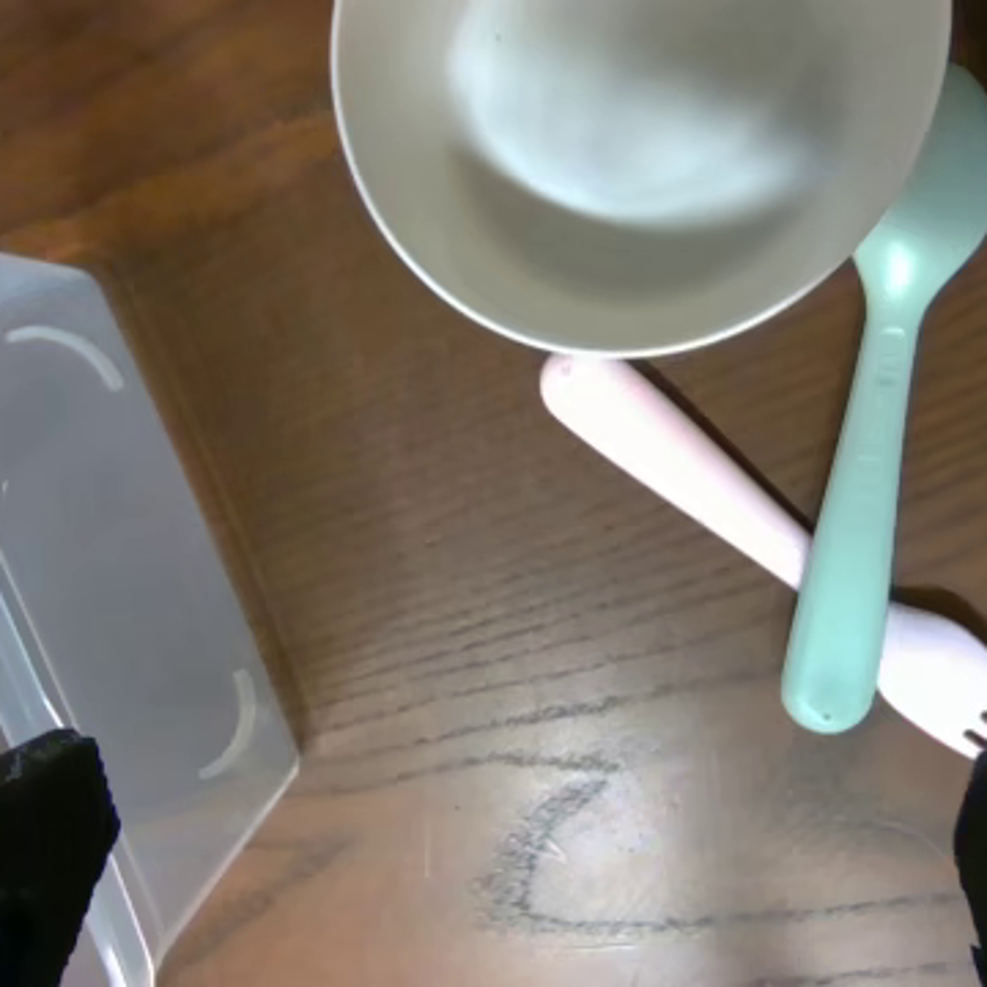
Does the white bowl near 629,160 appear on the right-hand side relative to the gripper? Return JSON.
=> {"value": true}
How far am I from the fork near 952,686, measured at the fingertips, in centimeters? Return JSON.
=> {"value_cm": 16.2}
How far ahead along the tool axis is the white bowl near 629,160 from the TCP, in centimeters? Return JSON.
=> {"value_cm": 16.1}
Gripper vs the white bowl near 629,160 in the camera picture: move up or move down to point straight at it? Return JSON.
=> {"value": "up"}
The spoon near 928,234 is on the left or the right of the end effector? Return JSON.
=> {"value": "right"}
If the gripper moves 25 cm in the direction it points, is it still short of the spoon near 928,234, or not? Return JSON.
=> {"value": false}
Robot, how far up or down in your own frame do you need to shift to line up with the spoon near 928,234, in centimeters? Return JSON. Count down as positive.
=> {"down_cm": -4.0}
